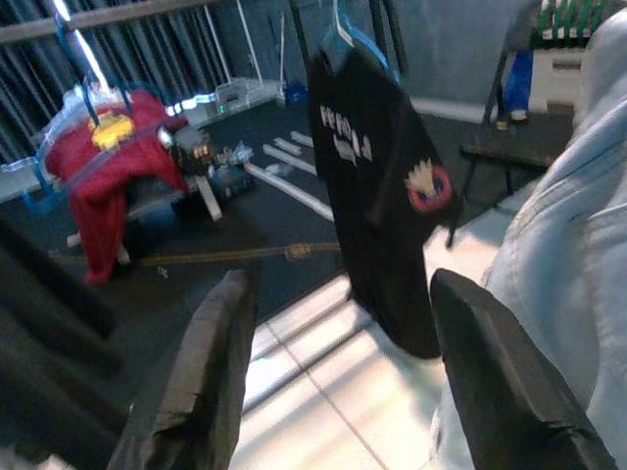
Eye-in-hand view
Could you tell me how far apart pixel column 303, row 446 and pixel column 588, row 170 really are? 874 millimetres
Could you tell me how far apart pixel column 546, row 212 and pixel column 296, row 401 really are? 893 millimetres
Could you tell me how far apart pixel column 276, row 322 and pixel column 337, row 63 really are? 799 millimetres
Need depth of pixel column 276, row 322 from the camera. 1209 millimetres
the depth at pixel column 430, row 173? 541 millimetres
